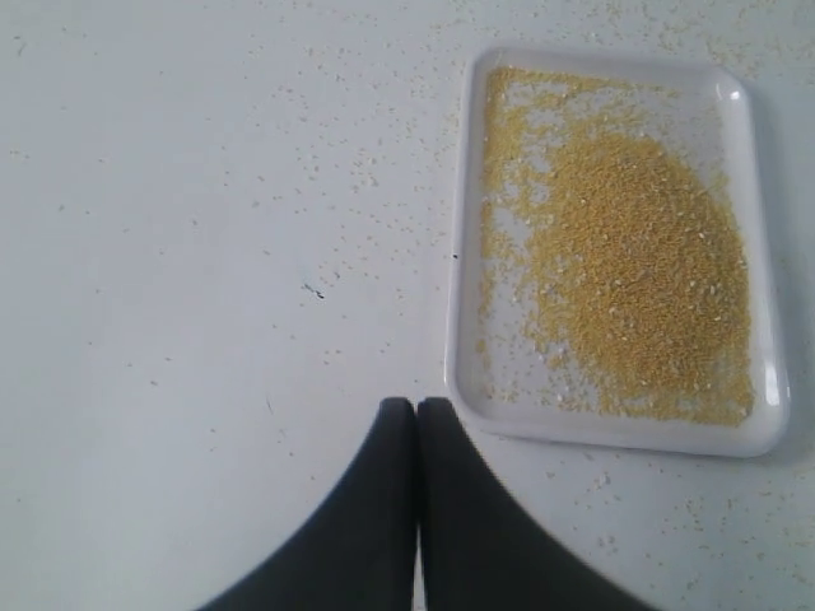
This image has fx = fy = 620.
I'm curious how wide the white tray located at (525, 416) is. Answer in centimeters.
Around 19.3 cm across.
